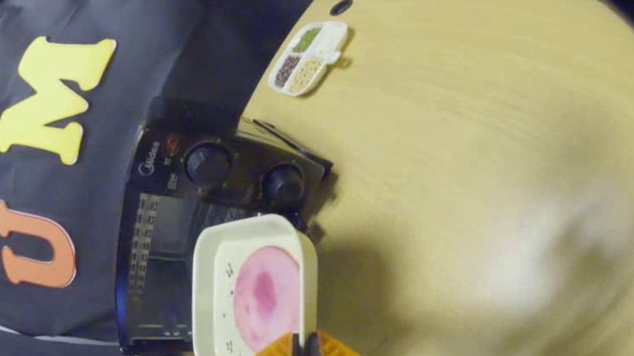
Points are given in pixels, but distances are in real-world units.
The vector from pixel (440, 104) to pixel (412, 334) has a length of 23.8cm.
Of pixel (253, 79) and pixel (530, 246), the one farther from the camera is pixel (253, 79).
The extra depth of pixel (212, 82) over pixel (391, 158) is 31.3cm.
